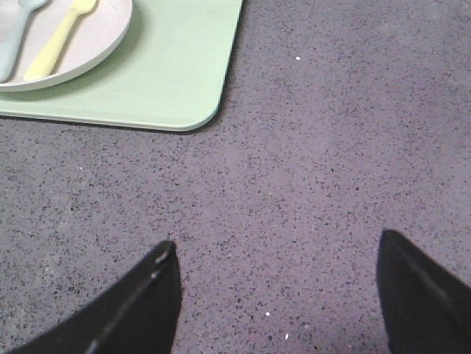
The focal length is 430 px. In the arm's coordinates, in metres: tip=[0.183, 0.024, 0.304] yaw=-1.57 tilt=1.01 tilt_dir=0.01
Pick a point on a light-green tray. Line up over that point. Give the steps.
Light-green tray: at (160, 82)
Spot straight below the gripper: below the image
Error right in the image ≈ -0.121 m
Error up in the image ≈ 0.263 m
Image right, in the arm's axes = (cos(yaw), sin(yaw)) = (cos(-1.57), sin(-1.57)) = (0.001, -1.000)
Image up, in the arm's axes = (-sin(yaw), cos(yaw)) = (1.000, 0.001)
Move = error right * image right + error up * image up = -0.121 * (0.001, -1.000) + 0.263 * (1.000, 0.001) = (0.263, 0.121) m
Goal = tip + move = (0.183, 0.024) + (0.263, 0.121) = (0.446, 0.145) m
Length of the move = sqrt(0.263^2 + 0.121^2) = 0.289 m
Lined up before moving (within 0.02 m)? 0.289 >= 0.02, so no
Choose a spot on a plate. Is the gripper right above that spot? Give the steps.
Plate: at (99, 32)
Spot straight below the gripper: below the image
Error right in the image ≈ -0.198 m
Error up in the image ≈ 0.338 m
Image right, in the arm's axes = (cos(yaw), sin(yaw)) = (cos(-1.57), sin(-1.57)) = (0.001, -1.000)
Image up, in the arm's axes = (-sin(yaw), cos(yaw)) = (1.000, 0.001)
Move = error right * image right + error up * image up = -0.198 * (0.001, -1.000) + 0.338 * (1.000, 0.001) = (0.338, 0.198) m
Goal = tip + move = (0.183, 0.024) + (0.338, 0.198) = (0.521, 0.222) m
Length of the move = sqrt(0.338^2 + 0.198^2) = 0.392 m
Lined up (within 0.02 m)? 0.392 >= 0.02, so no
